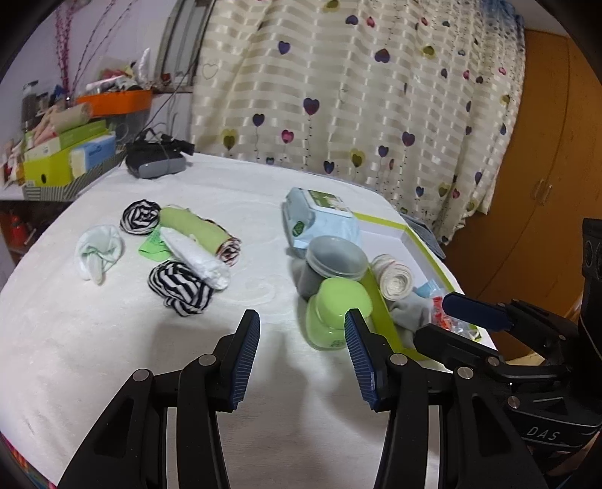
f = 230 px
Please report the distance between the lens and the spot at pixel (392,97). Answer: 64.5 centimeters
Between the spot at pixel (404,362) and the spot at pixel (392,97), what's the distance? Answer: 88.2 centimeters
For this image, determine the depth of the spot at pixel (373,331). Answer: 24.8 centimeters
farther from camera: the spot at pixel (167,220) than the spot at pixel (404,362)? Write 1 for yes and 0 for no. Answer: 1
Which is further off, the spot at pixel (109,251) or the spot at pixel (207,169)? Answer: the spot at pixel (207,169)
